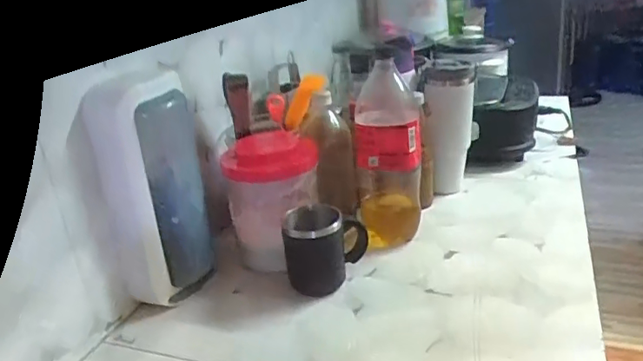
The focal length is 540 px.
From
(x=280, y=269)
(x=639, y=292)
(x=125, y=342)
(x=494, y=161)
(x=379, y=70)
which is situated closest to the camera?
(x=125, y=342)

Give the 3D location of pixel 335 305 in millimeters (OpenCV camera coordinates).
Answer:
(19, 166, 721)

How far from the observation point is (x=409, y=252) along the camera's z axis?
0.820 m

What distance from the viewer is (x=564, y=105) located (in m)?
1.550

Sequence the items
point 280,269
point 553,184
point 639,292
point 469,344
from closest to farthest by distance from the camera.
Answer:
1. point 469,344
2. point 280,269
3. point 553,184
4. point 639,292

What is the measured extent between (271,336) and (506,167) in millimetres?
643

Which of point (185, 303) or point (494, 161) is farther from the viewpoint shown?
point (494, 161)

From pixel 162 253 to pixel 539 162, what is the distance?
759 millimetres

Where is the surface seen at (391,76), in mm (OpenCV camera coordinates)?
(110, -163, 849)

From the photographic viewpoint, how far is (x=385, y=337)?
666 millimetres

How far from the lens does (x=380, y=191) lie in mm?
915

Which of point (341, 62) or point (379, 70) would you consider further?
point (341, 62)

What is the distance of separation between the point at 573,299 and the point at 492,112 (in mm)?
472

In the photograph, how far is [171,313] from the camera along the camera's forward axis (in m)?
0.751

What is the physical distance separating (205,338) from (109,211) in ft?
0.667

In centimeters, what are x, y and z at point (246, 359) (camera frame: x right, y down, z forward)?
(-9.0, 21.4, 64.3)

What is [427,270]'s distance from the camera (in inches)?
30.65

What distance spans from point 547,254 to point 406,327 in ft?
0.879

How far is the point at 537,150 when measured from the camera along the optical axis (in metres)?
1.135

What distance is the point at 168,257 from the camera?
0.742 metres

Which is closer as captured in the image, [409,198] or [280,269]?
[280,269]

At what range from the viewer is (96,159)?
663mm

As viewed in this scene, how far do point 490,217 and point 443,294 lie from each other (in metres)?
0.224
